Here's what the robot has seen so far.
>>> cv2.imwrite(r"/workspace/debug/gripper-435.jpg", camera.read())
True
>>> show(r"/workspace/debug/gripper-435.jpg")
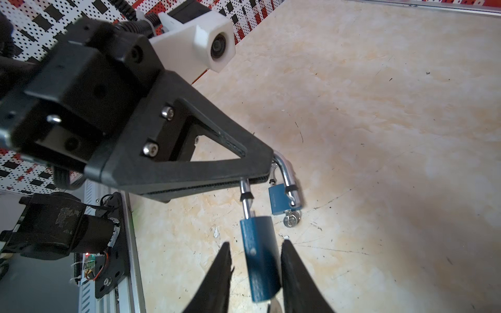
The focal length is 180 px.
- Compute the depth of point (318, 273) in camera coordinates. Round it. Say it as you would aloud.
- Twenty-two centimetres
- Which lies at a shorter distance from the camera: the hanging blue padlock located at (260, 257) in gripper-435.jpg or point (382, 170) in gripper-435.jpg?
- The hanging blue padlock located at (260, 257) in gripper-435.jpg
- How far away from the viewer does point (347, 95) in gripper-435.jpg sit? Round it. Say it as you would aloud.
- Thirty-one centimetres
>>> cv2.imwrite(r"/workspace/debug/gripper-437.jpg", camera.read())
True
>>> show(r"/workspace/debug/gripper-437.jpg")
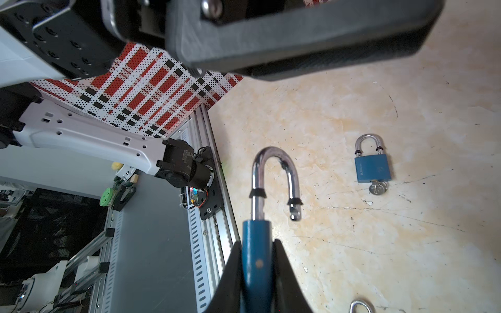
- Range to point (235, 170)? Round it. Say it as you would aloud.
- Forty-five centimetres
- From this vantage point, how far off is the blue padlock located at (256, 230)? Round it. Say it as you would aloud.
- Seven centimetres
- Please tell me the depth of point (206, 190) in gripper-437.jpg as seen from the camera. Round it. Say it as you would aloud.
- Forty-six centimetres
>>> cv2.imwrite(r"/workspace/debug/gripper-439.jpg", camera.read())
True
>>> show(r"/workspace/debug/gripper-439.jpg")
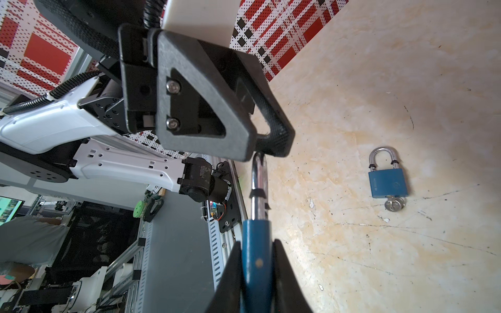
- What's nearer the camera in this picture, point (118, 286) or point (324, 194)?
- Point (324, 194)
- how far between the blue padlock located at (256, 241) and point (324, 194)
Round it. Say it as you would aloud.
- Thirty centimetres
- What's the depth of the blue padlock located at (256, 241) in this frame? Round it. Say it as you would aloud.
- Seven centimetres
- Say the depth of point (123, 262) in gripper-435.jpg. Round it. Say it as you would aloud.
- Thirty-two centimetres
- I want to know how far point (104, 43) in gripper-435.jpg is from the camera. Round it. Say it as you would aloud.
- Eight centimetres
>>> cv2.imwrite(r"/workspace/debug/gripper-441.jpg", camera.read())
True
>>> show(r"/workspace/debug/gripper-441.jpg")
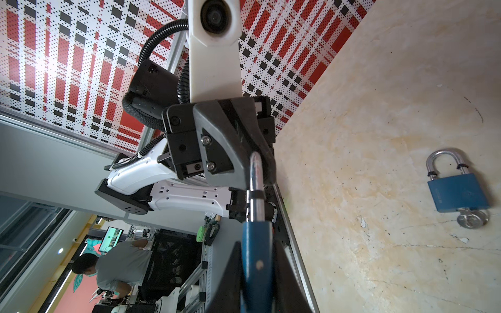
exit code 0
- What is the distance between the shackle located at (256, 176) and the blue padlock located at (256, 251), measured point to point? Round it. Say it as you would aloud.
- Three centimetres
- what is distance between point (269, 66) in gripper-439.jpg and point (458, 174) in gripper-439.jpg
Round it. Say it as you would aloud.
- Fifty-six centimetres
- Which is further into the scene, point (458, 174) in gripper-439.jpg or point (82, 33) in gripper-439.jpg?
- Point (458, 174) in gripper-439.jpg
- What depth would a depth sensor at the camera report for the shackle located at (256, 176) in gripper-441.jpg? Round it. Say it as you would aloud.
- Nine centimetres
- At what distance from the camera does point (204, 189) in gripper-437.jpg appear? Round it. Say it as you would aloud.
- Forty-six centimetres
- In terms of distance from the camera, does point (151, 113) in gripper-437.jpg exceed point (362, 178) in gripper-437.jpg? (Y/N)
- Y
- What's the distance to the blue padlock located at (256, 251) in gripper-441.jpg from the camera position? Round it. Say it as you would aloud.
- Seven centimetres
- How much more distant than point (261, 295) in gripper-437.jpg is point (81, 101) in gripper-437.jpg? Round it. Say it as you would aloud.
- Forty-eight centimetres
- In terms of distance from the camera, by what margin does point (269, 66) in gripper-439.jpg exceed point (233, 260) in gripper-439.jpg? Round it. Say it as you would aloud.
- Fifty-six centimetres
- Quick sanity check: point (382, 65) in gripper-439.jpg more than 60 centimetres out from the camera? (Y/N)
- N
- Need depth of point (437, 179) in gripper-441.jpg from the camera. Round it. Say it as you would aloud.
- Twenty-four centimetres
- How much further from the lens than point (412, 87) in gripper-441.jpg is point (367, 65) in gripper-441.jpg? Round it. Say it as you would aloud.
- Eleven centimetres
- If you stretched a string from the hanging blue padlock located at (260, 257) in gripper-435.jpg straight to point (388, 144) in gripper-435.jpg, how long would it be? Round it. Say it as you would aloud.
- Twenty-six centimetres
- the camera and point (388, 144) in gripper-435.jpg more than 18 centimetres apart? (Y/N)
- Y
